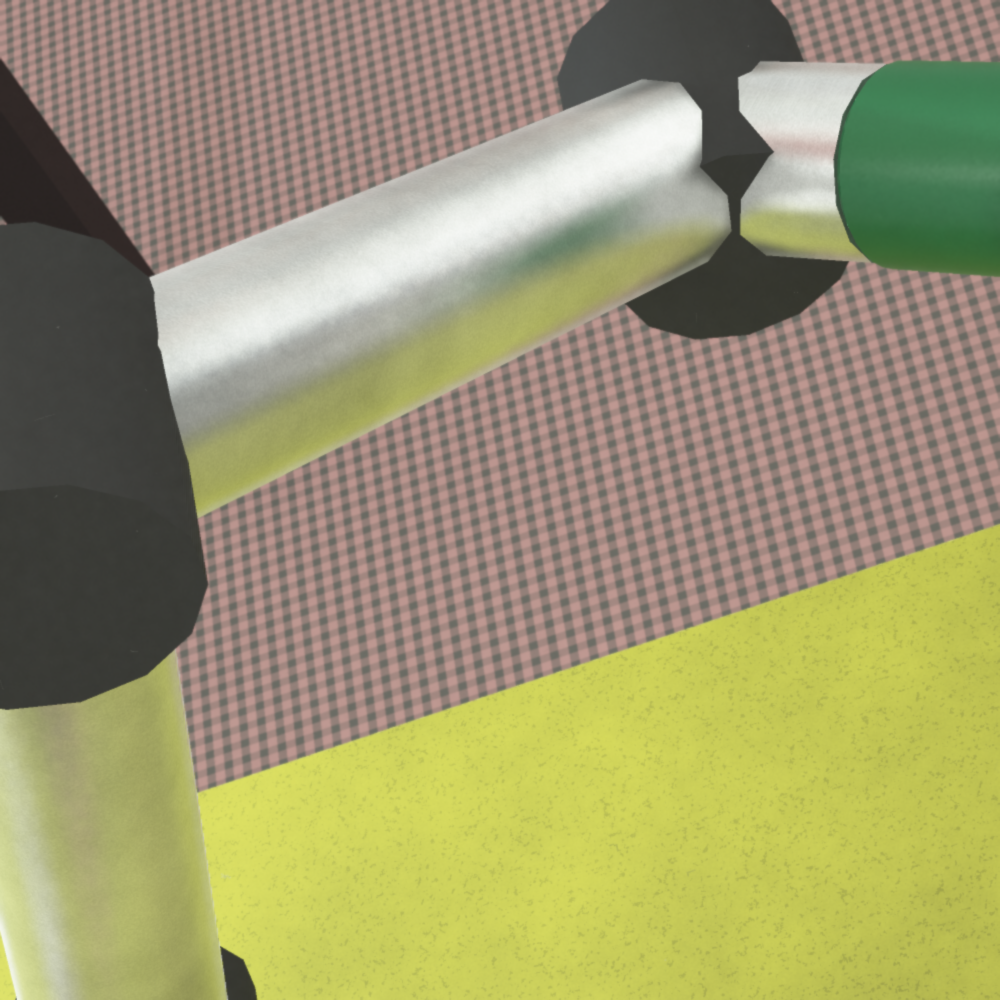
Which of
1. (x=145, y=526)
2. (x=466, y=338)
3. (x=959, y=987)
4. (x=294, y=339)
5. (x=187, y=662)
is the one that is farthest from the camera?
(x=187, y=662)

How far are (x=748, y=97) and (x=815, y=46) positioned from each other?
1.477 meters

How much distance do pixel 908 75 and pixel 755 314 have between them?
10.1 centimetres

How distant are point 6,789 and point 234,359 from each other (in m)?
0.127

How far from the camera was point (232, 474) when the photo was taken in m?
0.735

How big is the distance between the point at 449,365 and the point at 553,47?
5.560 ft

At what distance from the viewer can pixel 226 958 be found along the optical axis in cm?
95.0

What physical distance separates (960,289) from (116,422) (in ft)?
5.064

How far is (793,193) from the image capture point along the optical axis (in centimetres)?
89.2

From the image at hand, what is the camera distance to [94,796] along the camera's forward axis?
76.5 cm

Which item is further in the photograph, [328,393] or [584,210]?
[584,210]

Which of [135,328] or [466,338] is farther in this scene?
[466,338]

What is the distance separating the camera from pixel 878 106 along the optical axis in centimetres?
87.3

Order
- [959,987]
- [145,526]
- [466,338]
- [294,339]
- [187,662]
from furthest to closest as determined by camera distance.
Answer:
[187,662], [959,987], [466,338], [294,339], [145,526]

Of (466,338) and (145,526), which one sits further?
(466,338)

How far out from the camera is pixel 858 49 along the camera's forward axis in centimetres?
233.7

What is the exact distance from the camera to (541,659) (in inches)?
83.00

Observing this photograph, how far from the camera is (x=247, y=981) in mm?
955

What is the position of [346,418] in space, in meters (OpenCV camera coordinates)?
(-0.039, -0.021, 0.770)

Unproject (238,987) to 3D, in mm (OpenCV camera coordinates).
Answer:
(-81, 151, 947)

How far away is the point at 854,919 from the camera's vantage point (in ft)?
3.365

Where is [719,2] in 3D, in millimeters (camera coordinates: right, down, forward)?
(68, -153, 939)

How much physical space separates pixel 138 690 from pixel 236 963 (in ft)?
0.750
